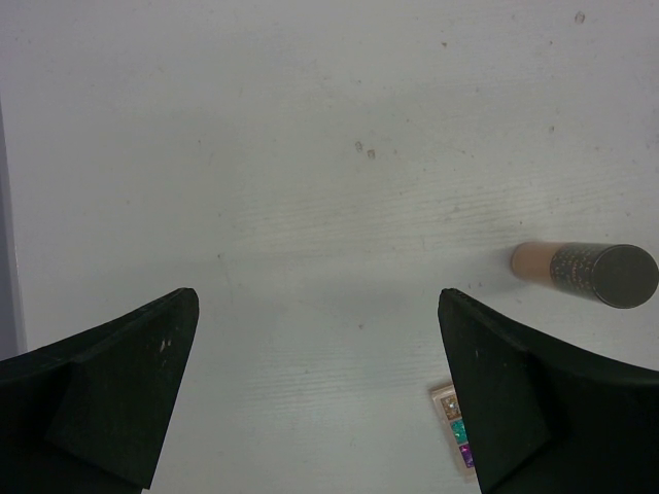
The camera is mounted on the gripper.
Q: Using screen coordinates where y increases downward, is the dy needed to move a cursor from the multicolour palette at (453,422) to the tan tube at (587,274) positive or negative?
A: negative
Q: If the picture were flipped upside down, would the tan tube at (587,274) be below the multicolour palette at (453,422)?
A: yes
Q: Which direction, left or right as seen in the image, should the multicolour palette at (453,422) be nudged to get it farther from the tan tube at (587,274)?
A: left
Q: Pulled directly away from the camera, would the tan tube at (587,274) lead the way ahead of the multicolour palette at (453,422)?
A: no
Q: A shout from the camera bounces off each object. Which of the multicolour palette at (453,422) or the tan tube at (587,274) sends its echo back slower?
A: the multicolour palette
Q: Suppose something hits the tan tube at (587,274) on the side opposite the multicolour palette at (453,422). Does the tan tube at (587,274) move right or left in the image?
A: left
